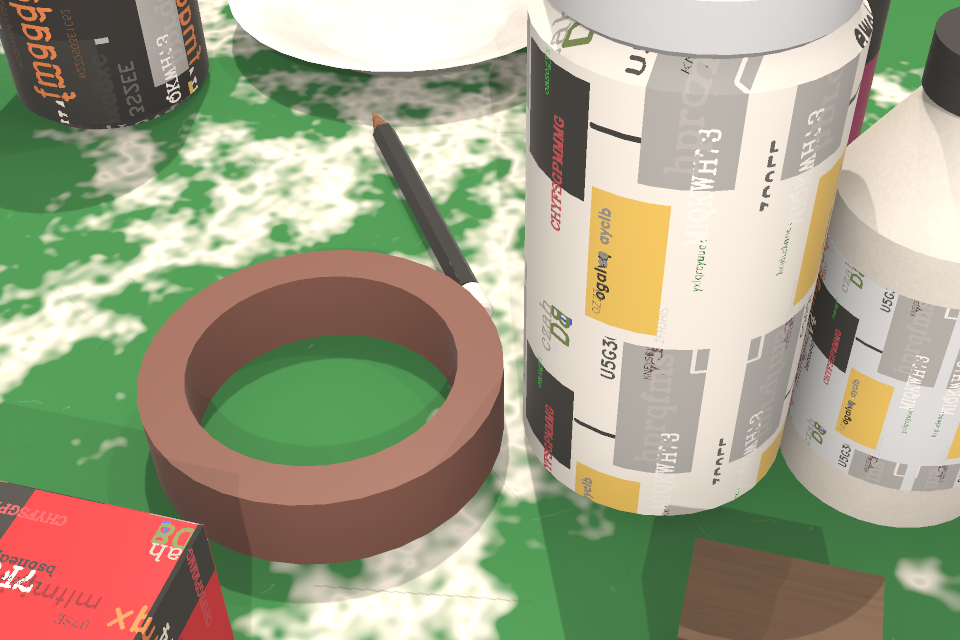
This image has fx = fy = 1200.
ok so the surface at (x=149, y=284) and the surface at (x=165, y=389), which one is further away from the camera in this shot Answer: The surface at (x=149, y=284).
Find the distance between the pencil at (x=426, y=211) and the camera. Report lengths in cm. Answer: Roughly 41.3 cm.
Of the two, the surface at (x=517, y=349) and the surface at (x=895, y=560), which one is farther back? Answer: The surface at (x=517, y=349).
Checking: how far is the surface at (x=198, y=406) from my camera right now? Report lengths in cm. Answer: Roughly 34.8 cm.
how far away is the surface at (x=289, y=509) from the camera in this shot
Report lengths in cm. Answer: Roughly 29.8 cm.
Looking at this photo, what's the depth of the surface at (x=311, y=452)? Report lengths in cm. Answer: Roughly 34.2 cm.
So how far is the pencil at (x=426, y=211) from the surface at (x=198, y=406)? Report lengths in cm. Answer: Roughly 11.0 cm.
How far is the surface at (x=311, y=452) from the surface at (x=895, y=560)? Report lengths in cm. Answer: Roughly 16.1 cm.
